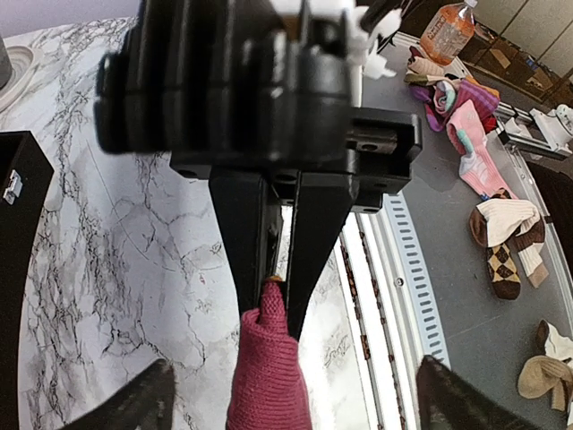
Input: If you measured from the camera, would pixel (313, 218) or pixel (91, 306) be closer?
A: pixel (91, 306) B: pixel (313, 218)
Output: B
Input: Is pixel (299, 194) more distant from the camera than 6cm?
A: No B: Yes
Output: B
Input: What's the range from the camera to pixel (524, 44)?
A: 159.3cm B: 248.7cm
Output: B
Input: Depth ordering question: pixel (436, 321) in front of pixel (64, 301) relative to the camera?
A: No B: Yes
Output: A
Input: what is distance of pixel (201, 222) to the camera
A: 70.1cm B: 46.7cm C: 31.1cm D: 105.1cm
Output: C
